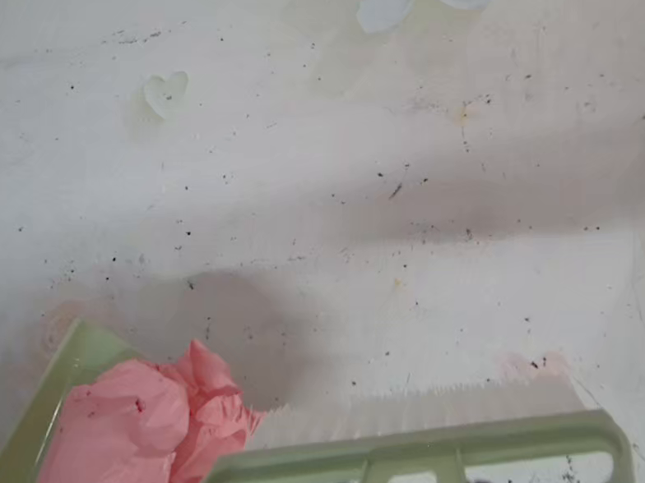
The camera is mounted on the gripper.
From the viewpoint of this photo, pixel (249,329) is 0.330 m away.
The segment joining pixel (226,140) and pixel (349,260) has a length of 0.116 m.
From where the picture was taken, pixel (349,260) is about 0.318 m away.
In this image, the depth of pixel (226,140) is roughly 0.369 m.
The picture puts pixel (451,441) at a depth of 0.104 m.
